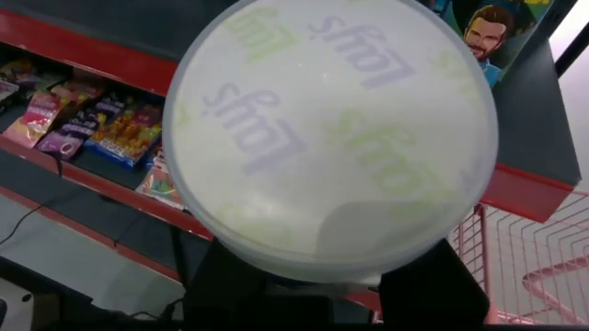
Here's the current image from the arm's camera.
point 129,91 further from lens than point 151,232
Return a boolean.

False

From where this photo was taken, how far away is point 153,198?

About 685 mm

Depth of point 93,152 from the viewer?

About 756 mm

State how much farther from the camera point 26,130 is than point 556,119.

About 511 mm

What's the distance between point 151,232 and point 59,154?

About 422 mm

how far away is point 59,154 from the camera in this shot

About 745 mm

